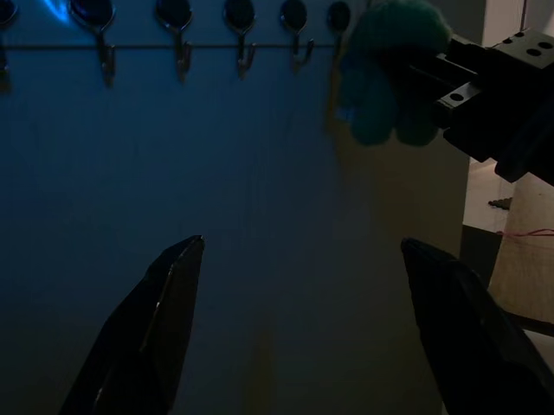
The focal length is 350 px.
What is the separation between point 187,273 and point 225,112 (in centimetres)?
17.8

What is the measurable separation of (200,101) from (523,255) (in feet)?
1.650

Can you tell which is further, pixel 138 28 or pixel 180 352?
pixel 138 28

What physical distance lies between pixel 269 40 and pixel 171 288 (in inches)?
8.73

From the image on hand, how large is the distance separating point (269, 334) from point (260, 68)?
237mm

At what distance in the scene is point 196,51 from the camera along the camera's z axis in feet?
0.738

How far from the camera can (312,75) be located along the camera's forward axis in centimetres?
27.9

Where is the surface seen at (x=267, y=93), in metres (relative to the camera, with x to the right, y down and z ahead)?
(-0.007, -0.087, 0.262)

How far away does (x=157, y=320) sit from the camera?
7.1 centimetres

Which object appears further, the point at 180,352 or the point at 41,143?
the point at 41,143

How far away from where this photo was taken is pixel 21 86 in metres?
0.183

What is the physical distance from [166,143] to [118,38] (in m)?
0.067

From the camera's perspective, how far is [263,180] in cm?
28.4

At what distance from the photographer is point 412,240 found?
10.4 centimetres

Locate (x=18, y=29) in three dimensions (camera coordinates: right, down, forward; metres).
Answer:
(-0.133, -0.092, 0.177)

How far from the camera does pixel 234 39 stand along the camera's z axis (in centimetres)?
23.6

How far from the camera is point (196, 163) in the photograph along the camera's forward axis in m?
0.248

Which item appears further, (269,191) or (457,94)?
(269,191)

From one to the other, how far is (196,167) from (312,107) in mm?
110

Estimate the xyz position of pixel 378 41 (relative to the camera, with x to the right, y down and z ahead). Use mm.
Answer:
(62, -101, 208)

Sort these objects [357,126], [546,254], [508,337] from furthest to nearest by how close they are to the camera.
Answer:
[546,254] → [357,126] → [508,337]

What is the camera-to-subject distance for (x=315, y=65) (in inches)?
10.93

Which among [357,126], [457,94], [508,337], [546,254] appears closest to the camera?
[508,337]
